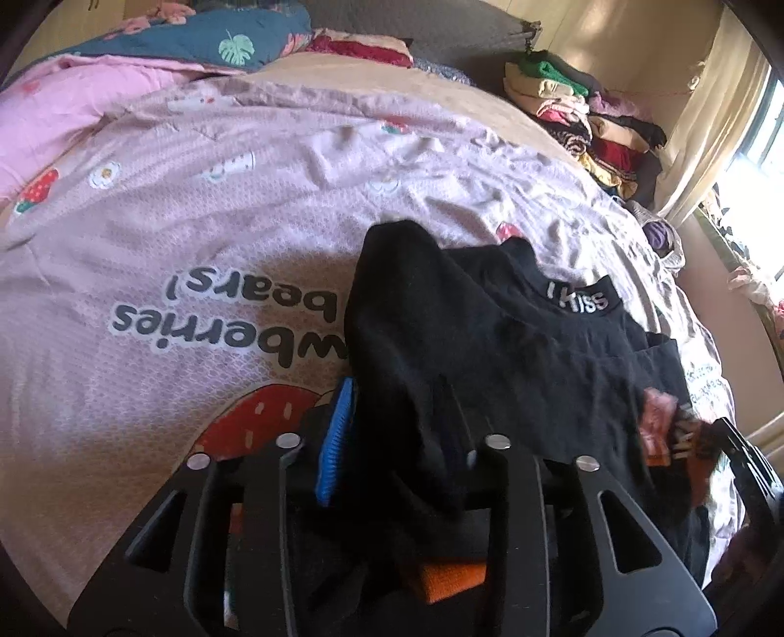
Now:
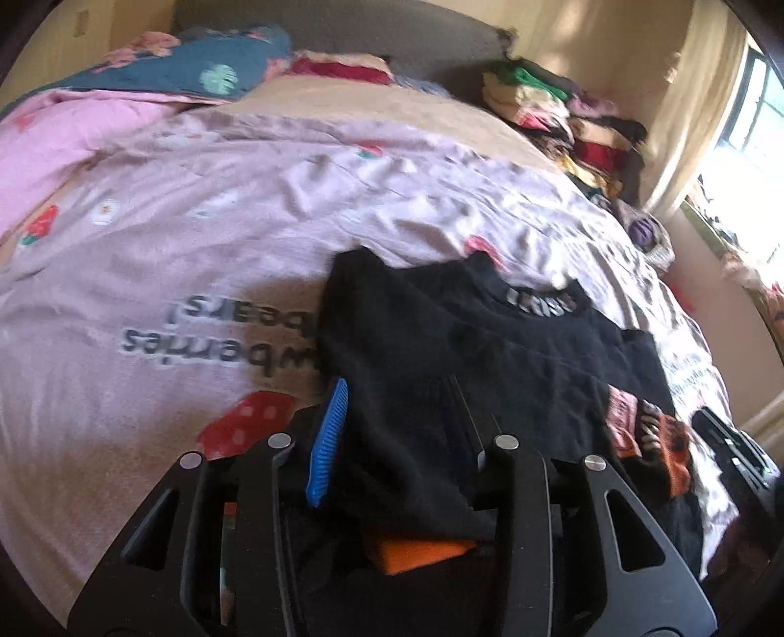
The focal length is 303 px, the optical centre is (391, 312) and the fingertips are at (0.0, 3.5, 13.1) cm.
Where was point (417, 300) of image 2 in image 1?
[463, 283]
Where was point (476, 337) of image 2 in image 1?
[521, 331]
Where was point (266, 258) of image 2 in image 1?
[285, 228]
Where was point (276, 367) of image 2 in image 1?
[294, 355]
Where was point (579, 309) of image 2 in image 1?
[610, 308]
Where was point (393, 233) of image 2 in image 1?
[425, 212]
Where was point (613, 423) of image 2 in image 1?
[645, 430]
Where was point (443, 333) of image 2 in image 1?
[489, 323]
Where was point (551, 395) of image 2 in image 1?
[592, 398]
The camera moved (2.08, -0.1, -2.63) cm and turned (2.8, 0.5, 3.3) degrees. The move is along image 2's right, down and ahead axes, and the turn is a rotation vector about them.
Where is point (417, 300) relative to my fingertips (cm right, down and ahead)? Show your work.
Same point in image 1: (463, 283)
Lens distortion: small
Corrected for the turn = (463, 283) rotated by (-2.8, -0.5, -3.3) degrees = (459, 294)
Parallax in x = 459 - 417 = 42 px
Pixels from centre = 459 - 391 = 68 px
Depth = (focal length * move right - pixels from centre * move ahead) / parallax = (303 * 2.08 - 68 * (-2.63)) / 42 = (630.24 - (-178.84)) / 42 = 809.08 / 42 = 19.3 cm
Right of the camera = (x - centre x) * depth / focal length = (417 - 391) * 19.3 / 303 = 1.7 cm
Down from the camera = (y - centre y) * depth / focal length = (300 - 312) * 19.3 / 303 = -0.8 cm
Offset = (right, down, depth) - fingertips = (1.7, -0.8, 19.3) - (0.0, 3.5, 13.1) = (1.7, -4.3, 6.2) cm
Would the fingertips close on that exact spot? no
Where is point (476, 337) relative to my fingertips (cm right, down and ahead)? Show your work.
Same point in image 1: (521, 331)
Lens distortion: too large to triangulate
Depth ≈ 20.4 cm
Right of the camera ≈ 5.9 cm
Down from the camera ≈ 1.8 cm
Offset = (right, down, depth) - fingertips = (5.9, 1.8, 20.4) - (0.0, 3.5, 13.1) = (5.9, -1.7, 7.3) cm
Would the fingertips close on that exact spot? no
